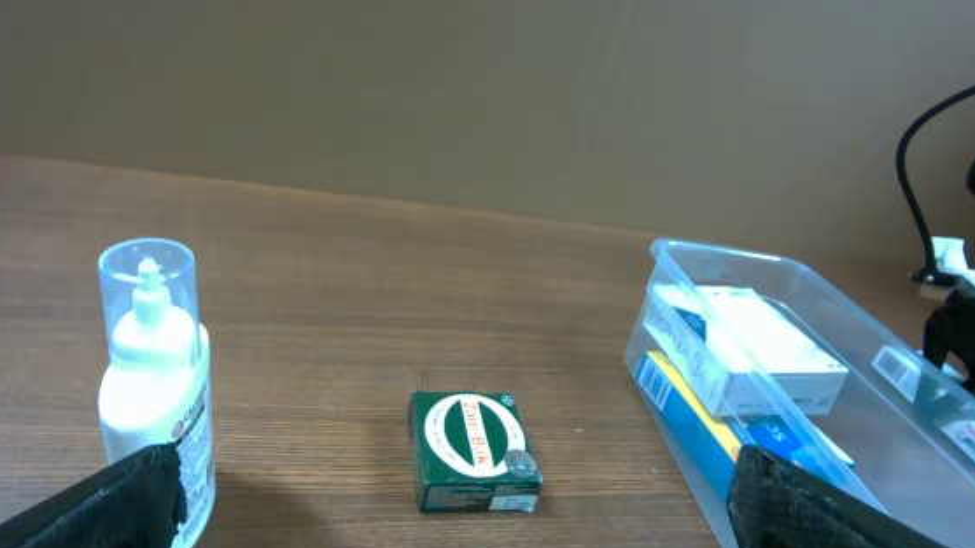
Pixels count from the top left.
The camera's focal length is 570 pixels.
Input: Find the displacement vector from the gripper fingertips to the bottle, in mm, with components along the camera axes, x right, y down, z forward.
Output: (-105, 8, 100)
